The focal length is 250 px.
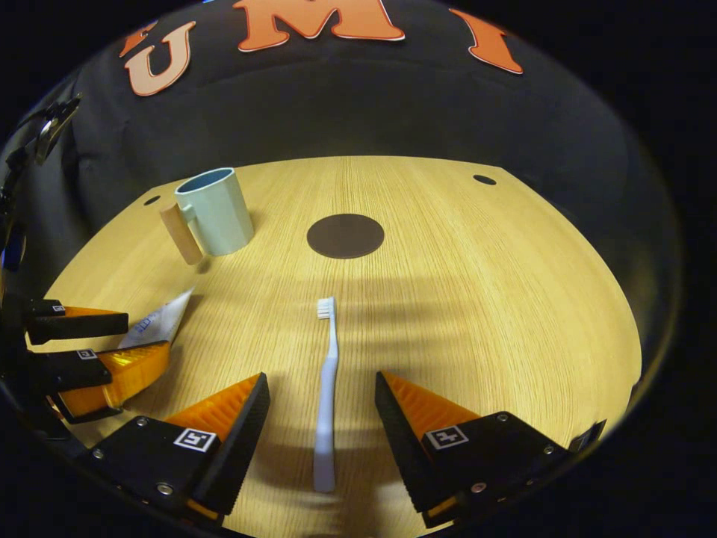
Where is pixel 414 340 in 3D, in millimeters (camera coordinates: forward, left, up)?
(179, -45, -60)

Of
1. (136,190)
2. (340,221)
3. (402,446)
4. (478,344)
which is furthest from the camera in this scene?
(136,190)

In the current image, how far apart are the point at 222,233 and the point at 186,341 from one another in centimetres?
14.1

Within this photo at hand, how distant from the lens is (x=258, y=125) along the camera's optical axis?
475 mm

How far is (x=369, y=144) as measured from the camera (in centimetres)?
52.2

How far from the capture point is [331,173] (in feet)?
1.459

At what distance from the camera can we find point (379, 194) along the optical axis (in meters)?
0.366

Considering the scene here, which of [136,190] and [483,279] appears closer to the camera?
[483,279]

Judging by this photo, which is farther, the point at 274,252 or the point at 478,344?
the point at 274,252

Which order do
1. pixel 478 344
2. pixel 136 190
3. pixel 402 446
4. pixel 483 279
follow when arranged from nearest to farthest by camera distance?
pixel 402 446, pixel 478 344, pixel 483 279, pixel 136 190

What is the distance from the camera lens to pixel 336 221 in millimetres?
304

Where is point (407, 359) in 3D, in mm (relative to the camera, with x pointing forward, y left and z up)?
(166, -38, -73)

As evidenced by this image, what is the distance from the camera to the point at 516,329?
0.600 ft

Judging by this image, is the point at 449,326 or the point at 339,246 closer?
the point at 449,326

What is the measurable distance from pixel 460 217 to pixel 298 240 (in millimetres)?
220

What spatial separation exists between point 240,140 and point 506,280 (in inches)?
25.73

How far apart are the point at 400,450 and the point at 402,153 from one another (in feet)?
2.025

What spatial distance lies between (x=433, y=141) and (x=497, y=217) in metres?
0.309

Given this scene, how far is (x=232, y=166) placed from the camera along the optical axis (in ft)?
1.839

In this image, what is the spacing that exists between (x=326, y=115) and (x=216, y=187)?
40.7 cm

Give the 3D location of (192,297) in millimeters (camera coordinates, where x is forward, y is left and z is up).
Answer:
(209, 168, -30)

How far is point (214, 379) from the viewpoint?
145 millimetres

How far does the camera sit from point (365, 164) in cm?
49.0
